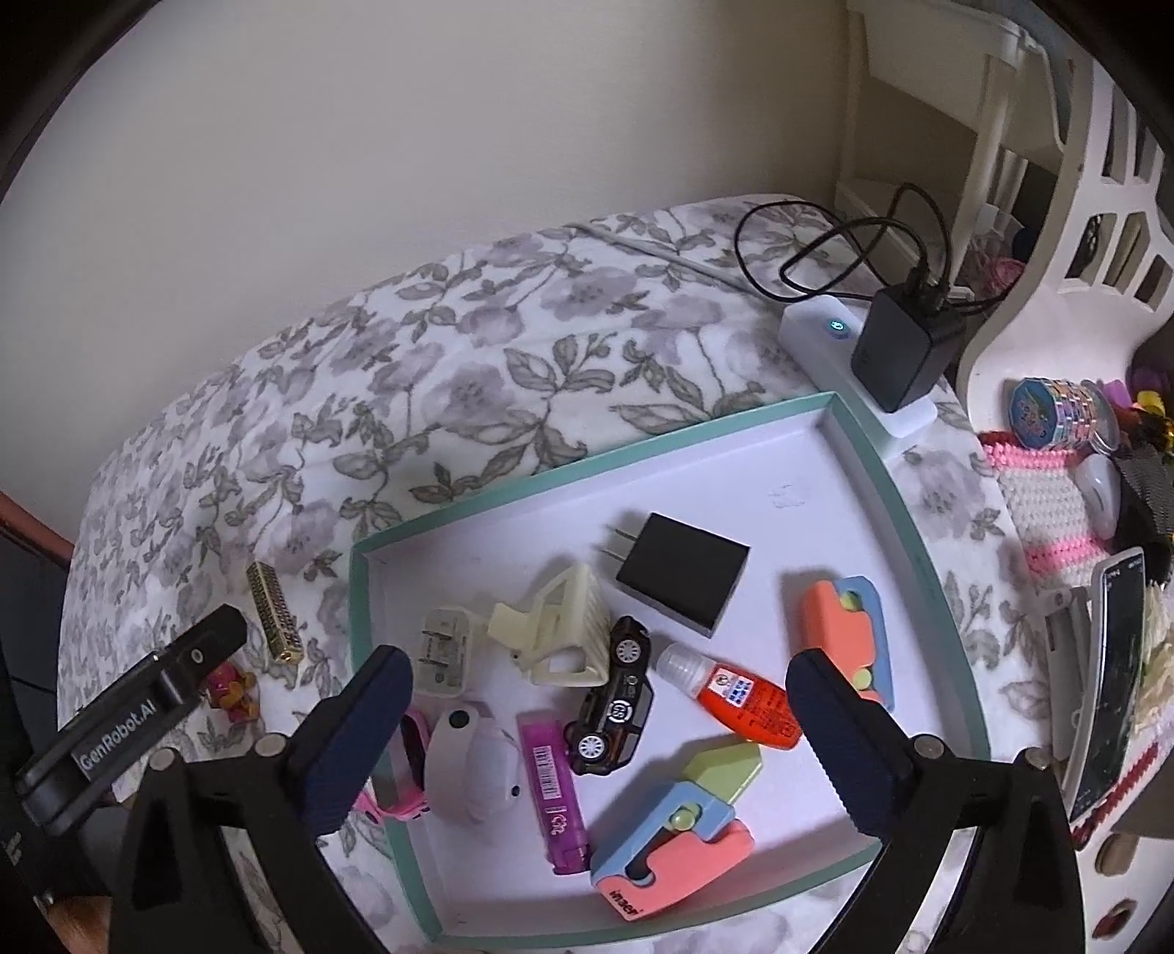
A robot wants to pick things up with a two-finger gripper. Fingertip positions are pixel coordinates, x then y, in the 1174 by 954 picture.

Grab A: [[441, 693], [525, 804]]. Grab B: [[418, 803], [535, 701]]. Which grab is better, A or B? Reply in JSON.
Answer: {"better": "B", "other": "slips"}

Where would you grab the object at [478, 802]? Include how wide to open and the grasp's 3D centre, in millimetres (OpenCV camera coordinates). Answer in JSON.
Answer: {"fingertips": [[418, 745], [550, 773]], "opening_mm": 70, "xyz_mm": [-55, 115, 187]}

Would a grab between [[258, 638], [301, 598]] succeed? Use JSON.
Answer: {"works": true}

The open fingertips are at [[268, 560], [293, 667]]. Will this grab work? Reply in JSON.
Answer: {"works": true}

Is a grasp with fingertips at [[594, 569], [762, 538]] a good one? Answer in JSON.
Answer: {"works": false, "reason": "blocked"}

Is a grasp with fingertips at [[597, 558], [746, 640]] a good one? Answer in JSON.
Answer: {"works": false, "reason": "blocked"}

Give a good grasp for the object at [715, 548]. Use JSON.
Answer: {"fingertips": [[616, 548], [748, 610]]}

